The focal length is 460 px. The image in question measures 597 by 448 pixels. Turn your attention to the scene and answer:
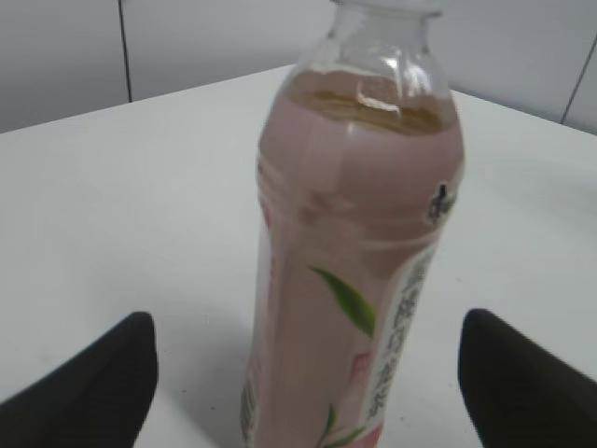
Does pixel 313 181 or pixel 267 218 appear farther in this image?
pixel 267 218

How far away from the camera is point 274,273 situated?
0.507ft

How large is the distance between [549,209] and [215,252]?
32.9cm

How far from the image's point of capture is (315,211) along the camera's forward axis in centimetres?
12.9

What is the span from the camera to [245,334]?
274 millimetres

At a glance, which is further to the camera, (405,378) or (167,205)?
(167,205)

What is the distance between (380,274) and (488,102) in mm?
657

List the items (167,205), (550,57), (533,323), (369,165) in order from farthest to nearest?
(550,57)
(167,205)
(533,323)
(369,165)

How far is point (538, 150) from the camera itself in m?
0.571

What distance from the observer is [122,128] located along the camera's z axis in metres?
0.483

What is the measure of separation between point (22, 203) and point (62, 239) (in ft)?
0.196

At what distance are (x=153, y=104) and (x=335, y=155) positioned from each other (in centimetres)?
47.4

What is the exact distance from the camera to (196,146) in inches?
18.64

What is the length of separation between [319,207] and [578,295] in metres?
0.304

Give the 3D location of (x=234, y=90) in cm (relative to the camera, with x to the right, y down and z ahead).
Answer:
(-8.7, -16.1, 62.4)

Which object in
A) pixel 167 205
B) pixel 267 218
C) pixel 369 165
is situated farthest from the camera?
pixel 167 205

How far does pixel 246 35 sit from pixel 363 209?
0.665 meters

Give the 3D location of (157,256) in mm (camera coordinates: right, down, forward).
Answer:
(-99, 33, 324)

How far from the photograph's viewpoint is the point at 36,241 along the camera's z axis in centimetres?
32.1

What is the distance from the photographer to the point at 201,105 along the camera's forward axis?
56.2 centimetres

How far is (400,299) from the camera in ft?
0.500

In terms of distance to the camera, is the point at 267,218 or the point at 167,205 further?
the point at 167,205

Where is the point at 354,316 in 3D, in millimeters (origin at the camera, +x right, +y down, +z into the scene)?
(18, 35, 147)
